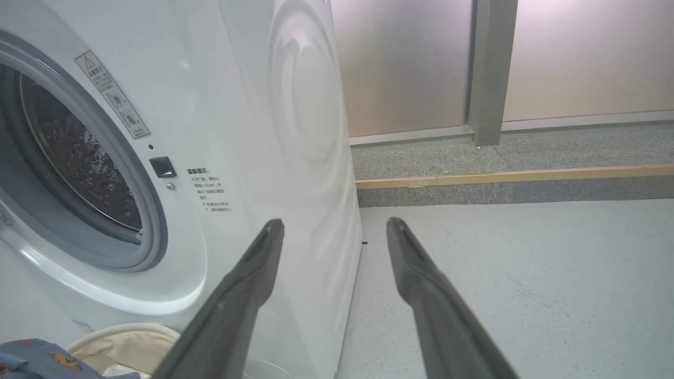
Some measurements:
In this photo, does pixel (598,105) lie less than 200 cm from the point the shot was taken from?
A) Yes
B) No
A
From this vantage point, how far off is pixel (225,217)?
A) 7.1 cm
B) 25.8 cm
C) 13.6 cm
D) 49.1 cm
B
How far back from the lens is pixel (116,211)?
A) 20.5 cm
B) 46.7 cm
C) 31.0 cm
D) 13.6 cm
B
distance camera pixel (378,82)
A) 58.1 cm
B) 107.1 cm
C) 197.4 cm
B
